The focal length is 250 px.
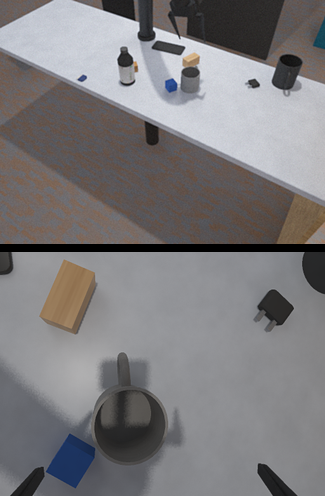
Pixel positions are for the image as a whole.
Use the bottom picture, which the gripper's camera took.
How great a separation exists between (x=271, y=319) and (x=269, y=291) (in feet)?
0.13

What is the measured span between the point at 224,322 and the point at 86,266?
20.1 centimetres

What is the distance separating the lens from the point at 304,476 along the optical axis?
1.254 ft

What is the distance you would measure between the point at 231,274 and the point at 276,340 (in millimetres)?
116

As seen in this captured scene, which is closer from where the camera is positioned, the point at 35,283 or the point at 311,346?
the point at 35,283

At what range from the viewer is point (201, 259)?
345 millimetres

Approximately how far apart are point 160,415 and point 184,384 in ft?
0.26

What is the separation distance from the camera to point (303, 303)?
1.262 feet

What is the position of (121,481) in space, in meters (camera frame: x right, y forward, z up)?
(-0.051, 0.319, -0.132)

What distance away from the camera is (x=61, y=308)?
10.35 inches

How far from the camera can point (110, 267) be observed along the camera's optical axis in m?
0.32

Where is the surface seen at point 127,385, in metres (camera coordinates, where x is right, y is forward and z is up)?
(-0.035, 0.254, -0.011)

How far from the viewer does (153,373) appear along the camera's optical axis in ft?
1.08

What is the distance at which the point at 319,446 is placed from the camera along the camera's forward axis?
0.39m

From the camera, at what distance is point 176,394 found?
0.34m
